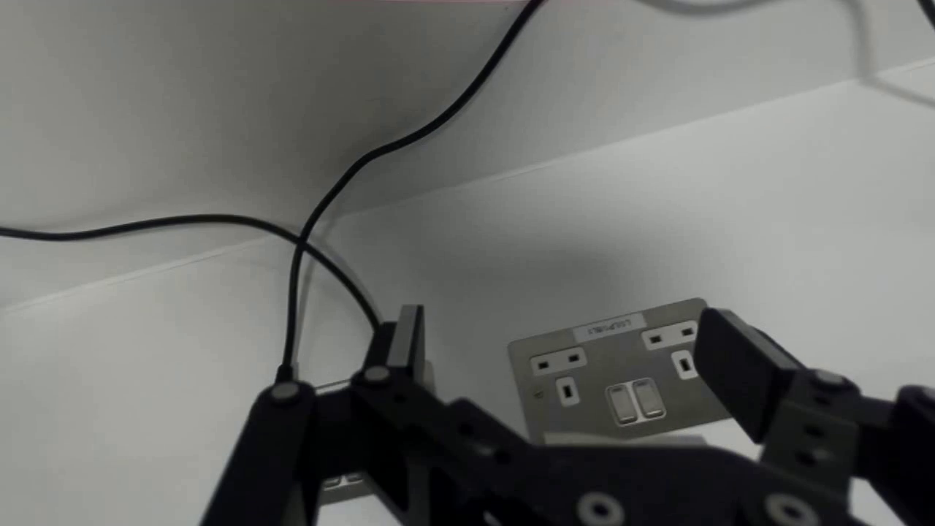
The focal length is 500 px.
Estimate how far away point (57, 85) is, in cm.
32.7
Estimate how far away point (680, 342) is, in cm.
34.9
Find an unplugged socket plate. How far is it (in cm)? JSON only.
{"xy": [611, 388], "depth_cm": 34.2}
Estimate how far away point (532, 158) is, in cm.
45.1
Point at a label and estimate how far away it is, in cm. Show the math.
Location: (631, 322)
Opposite edges: (574, 335), (644, 319)
Span in the image = sqrt((644 - 574)^2 + (335 - 319)^2) = 72 px
Physical span ≈ 5.2 cm
Depth = focal length * physical span / span in the image = 500 * 5.2 / 72 = 36.1 cm
